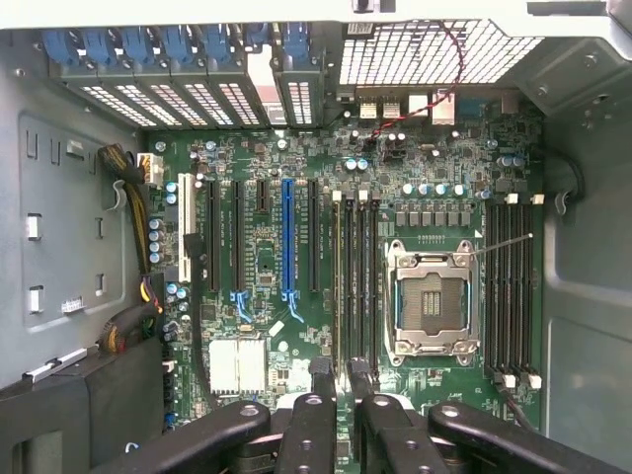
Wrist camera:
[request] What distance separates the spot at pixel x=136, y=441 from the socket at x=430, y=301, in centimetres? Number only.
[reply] 23.5
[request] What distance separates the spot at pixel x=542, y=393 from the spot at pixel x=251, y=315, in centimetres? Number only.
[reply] 24.6
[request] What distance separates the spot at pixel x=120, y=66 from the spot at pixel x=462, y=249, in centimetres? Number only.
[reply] 26.8
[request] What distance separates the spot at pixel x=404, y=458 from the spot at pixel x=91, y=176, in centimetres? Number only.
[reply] 25.4
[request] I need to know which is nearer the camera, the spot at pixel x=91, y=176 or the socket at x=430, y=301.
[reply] spot at pixel x=91, y=176
